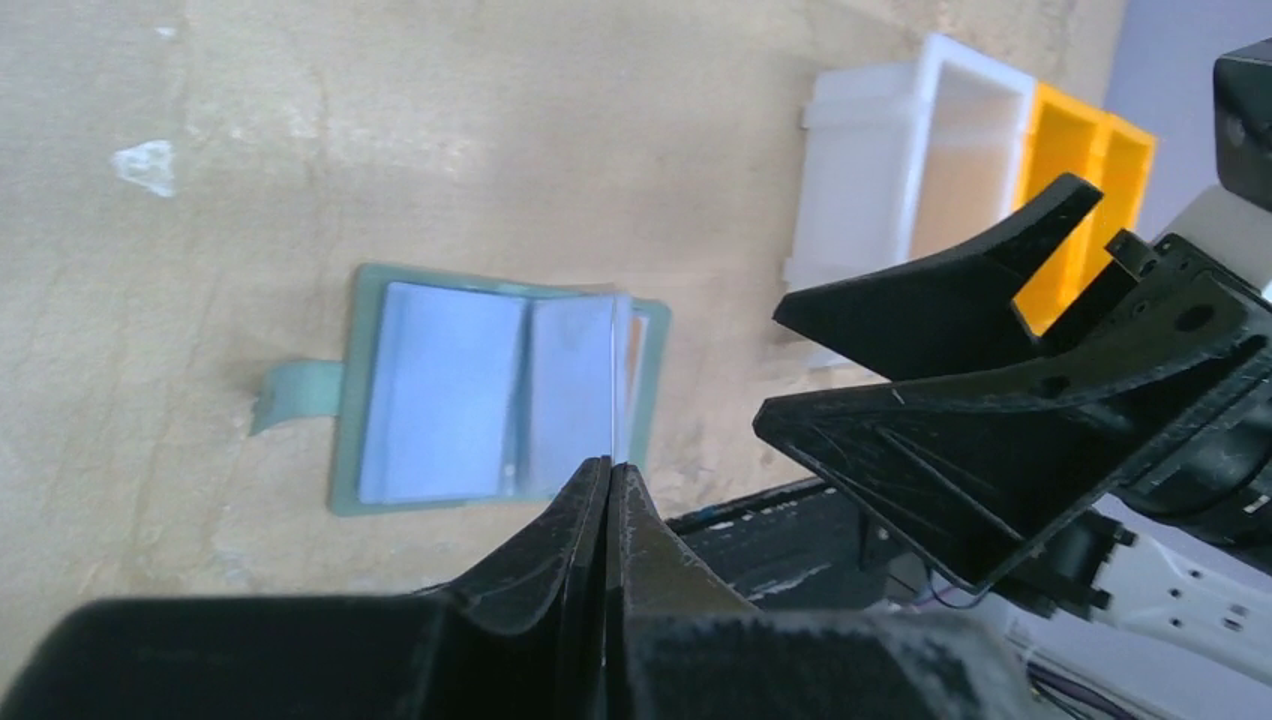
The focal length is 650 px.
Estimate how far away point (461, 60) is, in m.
0.255
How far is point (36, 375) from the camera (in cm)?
19.8
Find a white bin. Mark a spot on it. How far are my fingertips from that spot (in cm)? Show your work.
Where the fingertips would meet: pixel (611, 472), depth ≈ 14.8 cm
White bin: pixel (915, 126), depth ≈ 32.1 cm
Ahead = object depth - fingertip depth = 32.1 - 14.8 = 17.3 cm
Right of the fingertips ≈ 14.3 cm
Down from the fingertips ≈ -14.4 cm
Straight-line distance = √(ahead² + right² + down²) = √(17.3² + 14.3² + (-14.4)²) = 26.7 cm
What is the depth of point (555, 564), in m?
0.085
